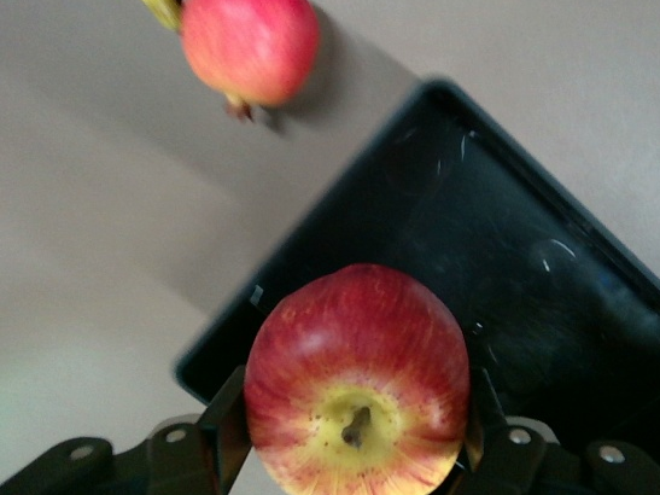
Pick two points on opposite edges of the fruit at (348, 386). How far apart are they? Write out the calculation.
Real span ≈ 6.4 cm
Endpoints: (245, 386), (468, 386)
Span in pixels = 468 − 245 = 223 px
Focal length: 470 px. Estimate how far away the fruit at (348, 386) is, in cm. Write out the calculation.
Depth = focal length × real span ÷ span in pixels = 470 × 6.4 ÷ 223 = 13.5 cm
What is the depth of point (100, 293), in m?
0.391
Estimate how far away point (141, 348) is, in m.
0.405
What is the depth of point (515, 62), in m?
0.306
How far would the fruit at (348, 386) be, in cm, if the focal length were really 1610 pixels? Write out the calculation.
Depth = focal length × real span ÷ span in pixels = 1610 × 6.4 ÷ 223 = 46.2 cm
